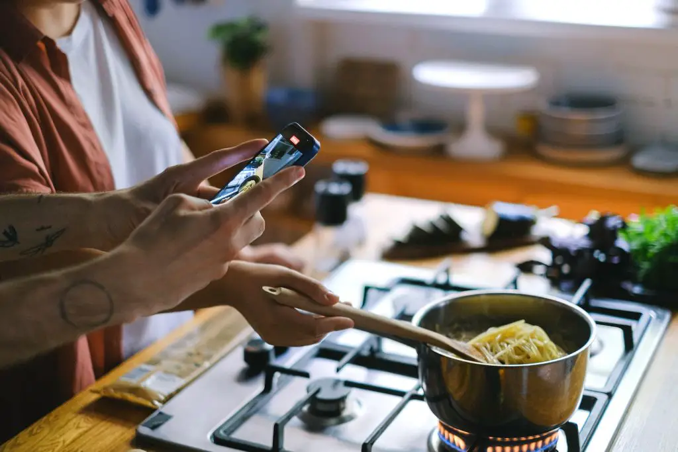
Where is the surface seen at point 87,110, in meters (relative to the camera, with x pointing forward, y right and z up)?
(1.38, -0.41, 0.19)

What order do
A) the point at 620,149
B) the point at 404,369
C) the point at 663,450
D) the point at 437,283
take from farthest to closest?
the point at 620,149, the point at 437,283, the point at 404,369, the point at 663,450

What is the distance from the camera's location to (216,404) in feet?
3.79

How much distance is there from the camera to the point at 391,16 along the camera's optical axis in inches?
117

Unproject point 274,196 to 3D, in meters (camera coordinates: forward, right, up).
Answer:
(0.89, -0.07, 0.03)

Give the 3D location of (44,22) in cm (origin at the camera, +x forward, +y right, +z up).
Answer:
(134, -46, 32)

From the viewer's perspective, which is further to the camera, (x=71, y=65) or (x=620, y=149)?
(x=620, y=149)

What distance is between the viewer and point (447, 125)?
117 inches

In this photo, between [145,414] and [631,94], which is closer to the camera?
[145,414]

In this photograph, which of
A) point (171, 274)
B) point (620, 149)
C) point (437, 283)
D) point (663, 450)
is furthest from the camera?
point (620, 149)

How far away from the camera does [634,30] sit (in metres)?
2.63

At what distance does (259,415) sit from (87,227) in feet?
1.09

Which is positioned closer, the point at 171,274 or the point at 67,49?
the point at 171,274

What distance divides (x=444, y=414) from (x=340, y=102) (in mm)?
2375

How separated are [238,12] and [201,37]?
22 cm

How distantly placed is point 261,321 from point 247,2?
2.44 meters

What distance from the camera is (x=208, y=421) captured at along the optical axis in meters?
1.11

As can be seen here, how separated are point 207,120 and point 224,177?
0.41 m

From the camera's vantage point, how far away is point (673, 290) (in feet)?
4.73

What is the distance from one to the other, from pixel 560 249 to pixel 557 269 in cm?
4

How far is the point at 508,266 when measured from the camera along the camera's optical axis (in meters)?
1.62

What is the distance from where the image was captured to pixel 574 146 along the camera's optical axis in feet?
8.77

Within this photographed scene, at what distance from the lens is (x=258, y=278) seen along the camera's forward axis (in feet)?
3.69
